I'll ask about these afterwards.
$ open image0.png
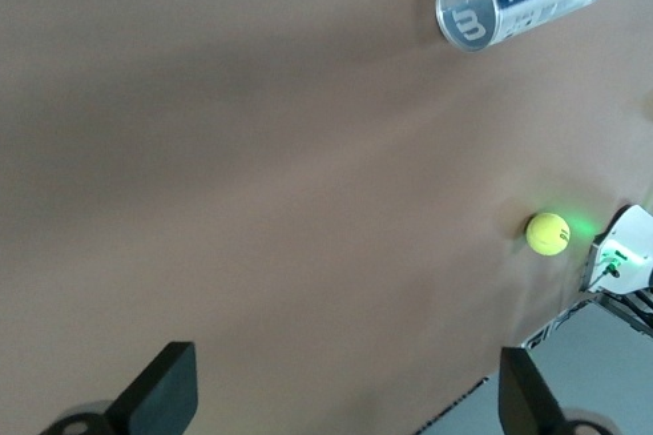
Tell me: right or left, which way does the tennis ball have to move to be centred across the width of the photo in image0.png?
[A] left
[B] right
A

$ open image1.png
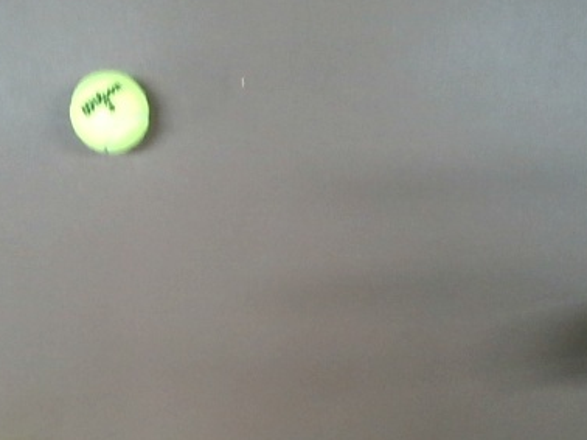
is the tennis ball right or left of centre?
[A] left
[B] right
A

